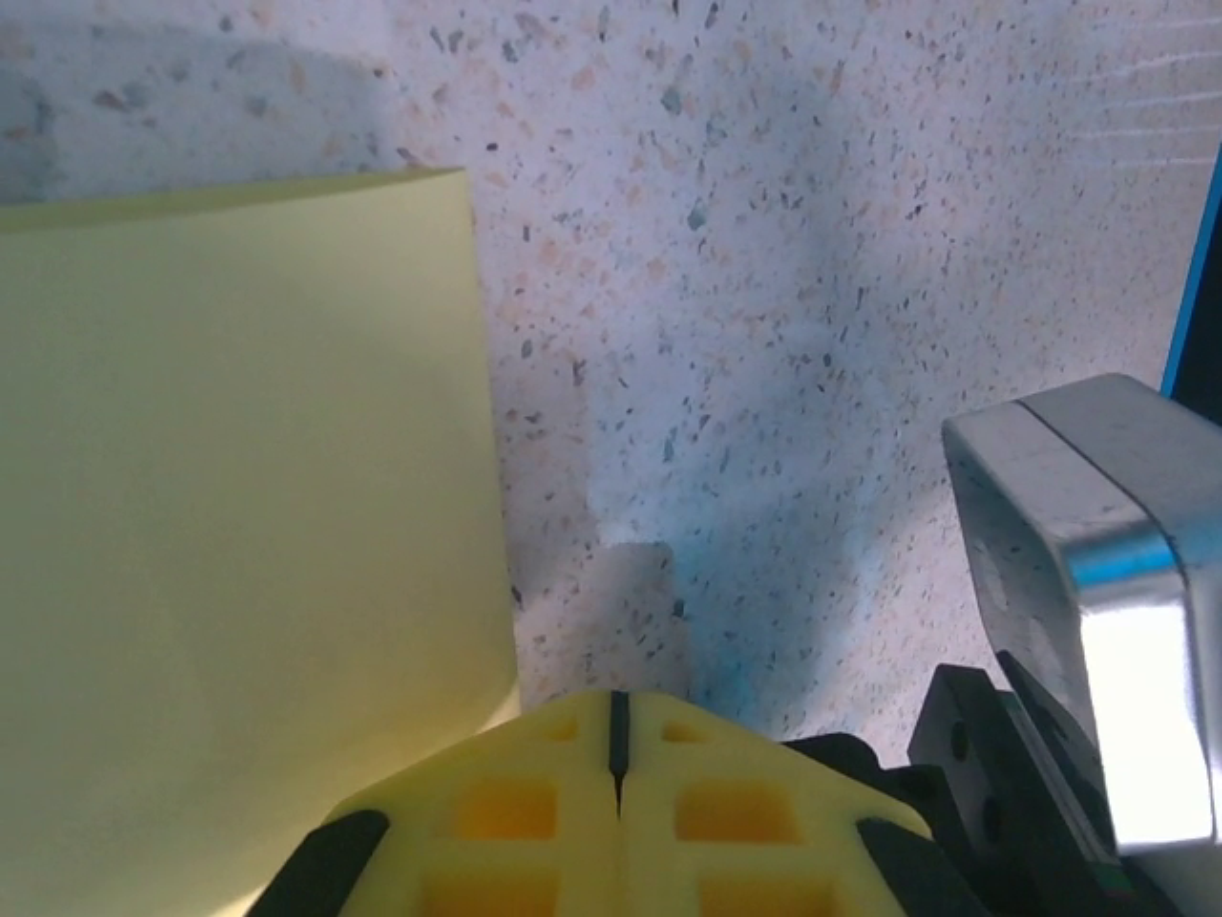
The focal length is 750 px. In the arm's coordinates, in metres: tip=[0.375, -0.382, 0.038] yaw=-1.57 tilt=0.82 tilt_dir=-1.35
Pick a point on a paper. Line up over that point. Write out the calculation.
Paper: at (256, 583)
Where the gripper would land: (519, 665)
Gap right in the image ≈ -0.034 m
Gap up in the image ≈ 0.028 m
Image right, in the arm's axes = (cos(yaw), sin(yaw)) = (cos(-1.57), sin(-1.57)) = (0.001, -1.000)
Image up, in the arm's axes = (-sin(yaw), cos(yaw)) = (1.000, 0.001)
Move = gap right × image right + gap up × image up = -0.034 × (0.001, -1.000) + 0.028 × (1.000, 0.001) = (0.028, 0.034) m
Target = tip + move = (0.375, -0.382) + (0.028, 0.034) = (0.403, -0.348) m
Distance to move = √(0.028² + 0.034²) = 0.044 m
Lined up before the move (within 0.02 m)? 0.044 ≥ 0.02, so no
